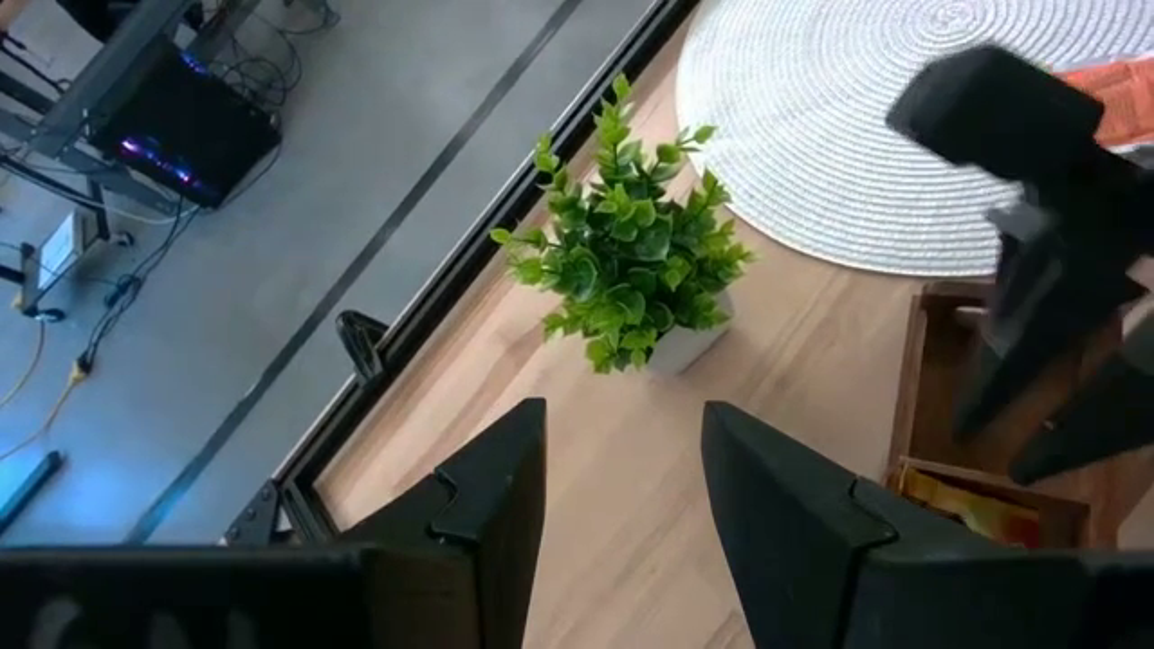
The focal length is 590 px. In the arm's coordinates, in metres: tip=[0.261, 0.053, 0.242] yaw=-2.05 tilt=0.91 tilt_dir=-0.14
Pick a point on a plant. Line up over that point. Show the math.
Plant: at (630, 253)
Where the gripper would land: (786, 565)
Gap right in the picture ≈ -0.033 m
Gap up in the picture ≈ 0.120 m
Picture right, in the arm's axes = (cos(yaw), sin(yaw)) = (cos(-2.05), sin(-2.05)) = (-0.461, -0.887)
Picture up, in the arm's axes = (-sin(yaw), cos(yaw)) = (0.887, -0.461)
Move = gap right · picture right + gap up · picture up = -0.033 · (-0.461, -0.887) + 0.120 · (0.887, -0.461) = (0.122, -0.026) m
New position = tip + move = (0.261, 0.053) + (0.122, -0.026) = (0.383, 0.027) m
Distance to move = √(0.122² + (-0.026)²) = 0.125 m
Already lined up (within 0.02 m)? 0.125 ≥ 0.02, so no
